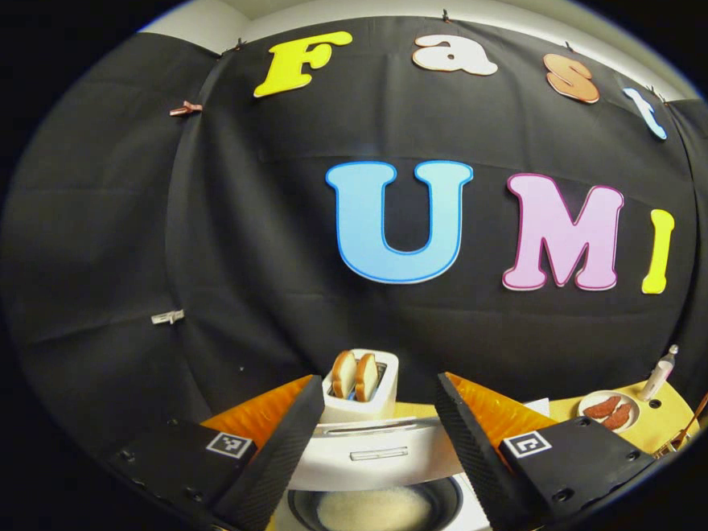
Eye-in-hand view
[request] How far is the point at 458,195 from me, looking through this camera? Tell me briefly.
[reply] 20 in or so.
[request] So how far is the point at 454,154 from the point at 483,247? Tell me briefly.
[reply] My estimate is 10 in.
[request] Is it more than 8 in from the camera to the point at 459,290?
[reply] yes
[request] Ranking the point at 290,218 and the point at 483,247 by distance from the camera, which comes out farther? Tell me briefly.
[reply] The point at 290,218 is deeper.
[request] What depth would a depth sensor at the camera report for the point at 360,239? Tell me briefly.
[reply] It's about 22 in away.
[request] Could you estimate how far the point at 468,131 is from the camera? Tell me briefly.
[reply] Depth: 19 in.
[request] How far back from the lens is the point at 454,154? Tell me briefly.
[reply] Somewhere near 19 in.
